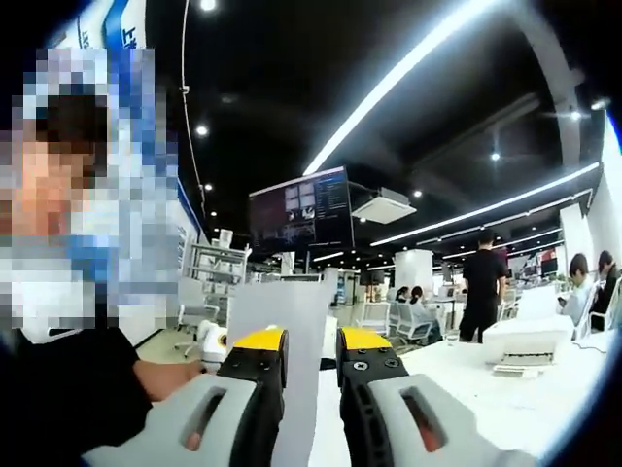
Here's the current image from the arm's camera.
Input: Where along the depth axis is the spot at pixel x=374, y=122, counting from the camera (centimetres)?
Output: about 210.2 cm
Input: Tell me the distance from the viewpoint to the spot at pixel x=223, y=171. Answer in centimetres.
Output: about 328.1 cm
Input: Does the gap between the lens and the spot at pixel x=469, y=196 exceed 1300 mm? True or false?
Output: true
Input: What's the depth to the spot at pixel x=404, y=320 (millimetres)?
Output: about 2740 mm
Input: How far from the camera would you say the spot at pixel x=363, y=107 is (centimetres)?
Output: about 146.4 cm
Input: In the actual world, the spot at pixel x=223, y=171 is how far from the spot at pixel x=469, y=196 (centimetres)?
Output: about 465.5 cm
